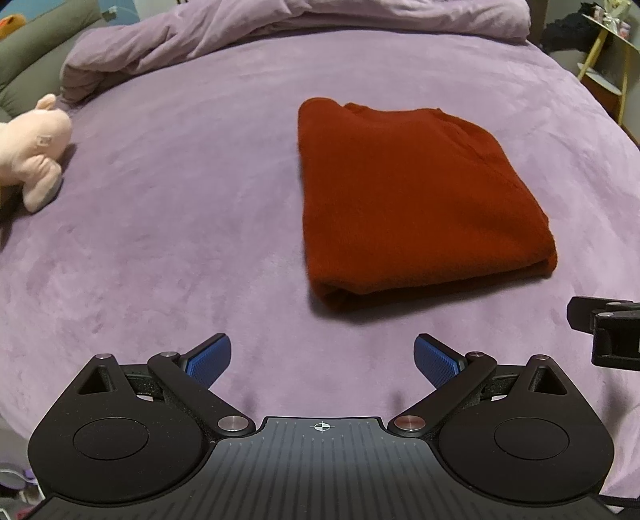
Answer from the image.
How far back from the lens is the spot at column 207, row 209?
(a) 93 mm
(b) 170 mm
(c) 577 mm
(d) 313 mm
(d)
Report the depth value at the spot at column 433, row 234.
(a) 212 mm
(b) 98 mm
(a)
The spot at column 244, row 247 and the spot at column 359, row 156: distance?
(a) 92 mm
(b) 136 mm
(b)
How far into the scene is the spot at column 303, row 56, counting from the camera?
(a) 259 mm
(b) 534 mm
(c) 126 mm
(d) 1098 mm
(b)
